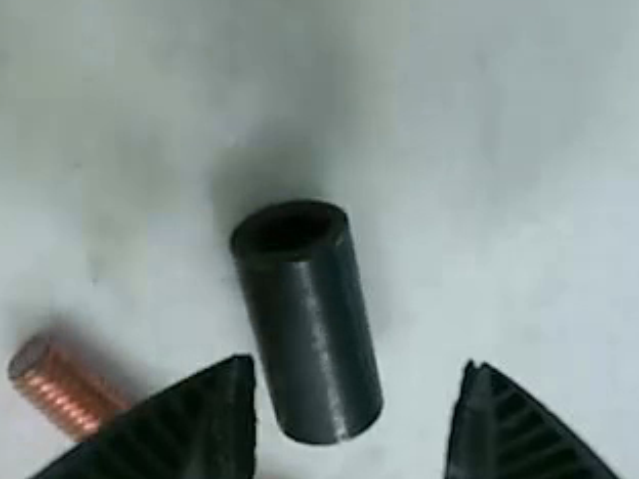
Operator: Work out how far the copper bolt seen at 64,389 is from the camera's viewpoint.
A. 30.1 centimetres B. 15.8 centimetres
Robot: B
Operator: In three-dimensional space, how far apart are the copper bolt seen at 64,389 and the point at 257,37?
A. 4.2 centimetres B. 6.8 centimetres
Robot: B
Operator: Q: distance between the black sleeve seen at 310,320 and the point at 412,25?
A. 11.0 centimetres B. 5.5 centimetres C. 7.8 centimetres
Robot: B
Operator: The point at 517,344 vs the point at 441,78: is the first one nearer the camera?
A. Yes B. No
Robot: B
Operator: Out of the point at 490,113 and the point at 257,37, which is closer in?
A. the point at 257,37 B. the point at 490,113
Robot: A
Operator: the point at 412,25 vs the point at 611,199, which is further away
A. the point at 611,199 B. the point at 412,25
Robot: A
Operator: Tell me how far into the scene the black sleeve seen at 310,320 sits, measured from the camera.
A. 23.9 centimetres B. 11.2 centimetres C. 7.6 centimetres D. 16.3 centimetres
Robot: D
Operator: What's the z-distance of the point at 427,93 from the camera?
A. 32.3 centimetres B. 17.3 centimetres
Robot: B
